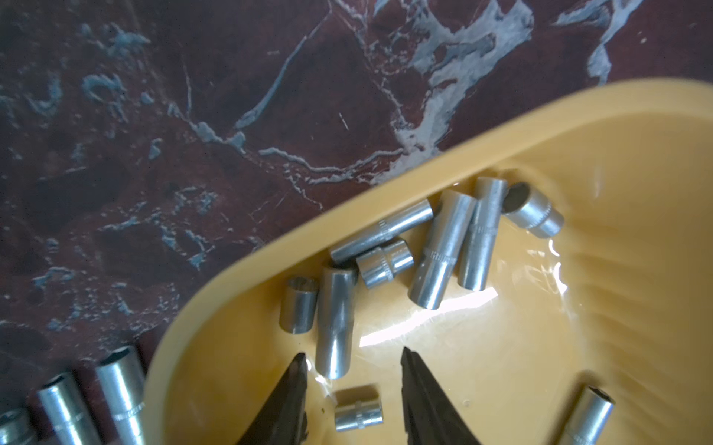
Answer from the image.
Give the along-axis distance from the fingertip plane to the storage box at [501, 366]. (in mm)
Around 21 millimeters to go.

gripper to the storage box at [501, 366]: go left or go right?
Right, as far as I can tell.

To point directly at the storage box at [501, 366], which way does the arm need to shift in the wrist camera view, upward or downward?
Go down to aim at the storage box at [501, 366].

